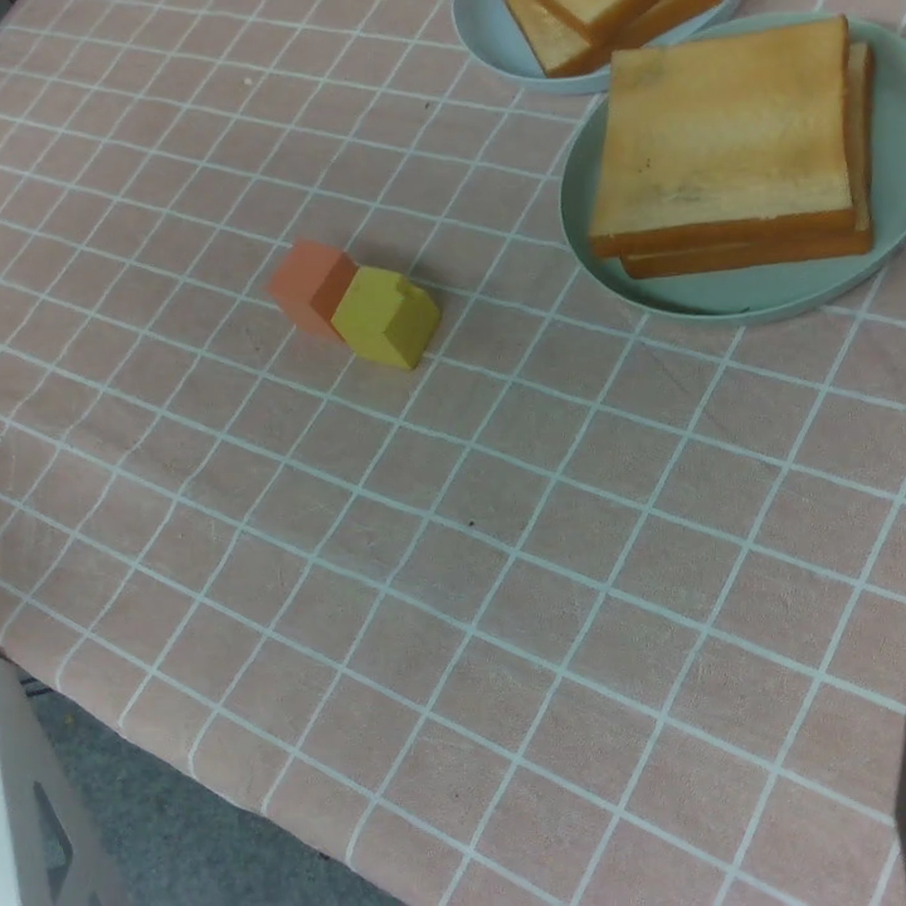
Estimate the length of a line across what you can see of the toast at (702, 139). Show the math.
Physical span ≈ 10.9 cm
Edge pixels: (603, 150), (845, 124)
Span in the image = √((845 - 603)² + (150 - 124)²) = 243 px
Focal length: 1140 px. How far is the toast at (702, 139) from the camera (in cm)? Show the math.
Distance = focal length · physical span / span in the image = 1140 · 10.9 / 243 = 51.1 cm
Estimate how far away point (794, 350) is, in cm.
50.5
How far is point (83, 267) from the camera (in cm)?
72.0
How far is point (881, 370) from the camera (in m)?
0.485
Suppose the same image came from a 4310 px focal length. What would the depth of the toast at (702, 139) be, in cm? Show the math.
Distance = focal length · physical span / span in the image = 4310 · 10.9 / 243 = 193.3 cm
